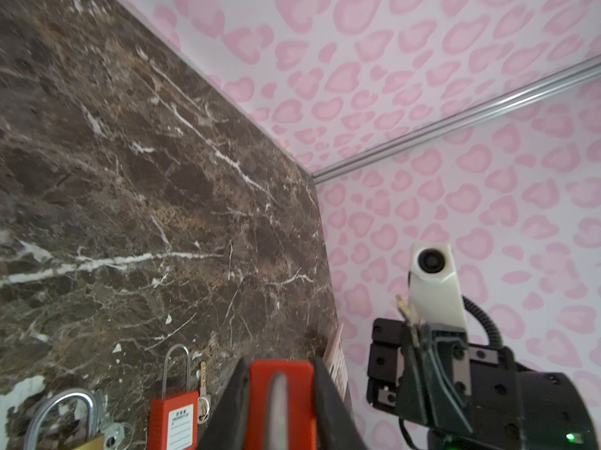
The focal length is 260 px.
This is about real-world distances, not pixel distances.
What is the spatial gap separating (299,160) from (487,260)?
0.527 meters

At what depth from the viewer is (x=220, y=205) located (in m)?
0.370

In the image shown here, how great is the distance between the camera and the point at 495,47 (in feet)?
1.741

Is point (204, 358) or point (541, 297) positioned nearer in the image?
point (204, 358)

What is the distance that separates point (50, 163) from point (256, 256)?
0.915 feet

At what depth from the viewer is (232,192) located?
40.5 cm

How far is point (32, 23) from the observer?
0.202 m

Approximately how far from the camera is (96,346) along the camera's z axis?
191mm

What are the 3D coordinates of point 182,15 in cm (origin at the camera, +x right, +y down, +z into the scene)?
(-17.2, -28.3, 35.7)

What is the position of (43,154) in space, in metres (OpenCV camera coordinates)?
(-0.206, -0.053, 0.188)

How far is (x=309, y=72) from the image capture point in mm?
493

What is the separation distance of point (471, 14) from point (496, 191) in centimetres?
37.4

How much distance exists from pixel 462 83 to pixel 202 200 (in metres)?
0.612

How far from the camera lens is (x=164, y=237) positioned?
0.890 feet

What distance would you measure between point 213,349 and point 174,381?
0.059m

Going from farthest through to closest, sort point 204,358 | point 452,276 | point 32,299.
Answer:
point 204,358 → point 452,276 → point 32,299

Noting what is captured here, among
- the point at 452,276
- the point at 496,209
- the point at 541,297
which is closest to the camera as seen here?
the point at 452,276

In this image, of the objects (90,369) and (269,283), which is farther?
(269,283)

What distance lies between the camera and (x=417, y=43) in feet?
1.598

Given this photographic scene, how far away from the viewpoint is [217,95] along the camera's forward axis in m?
0.433

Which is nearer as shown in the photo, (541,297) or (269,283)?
(269,283)

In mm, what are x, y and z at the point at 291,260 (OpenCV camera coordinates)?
(-21, 69, 533)

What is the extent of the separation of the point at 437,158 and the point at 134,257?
0.751 meters
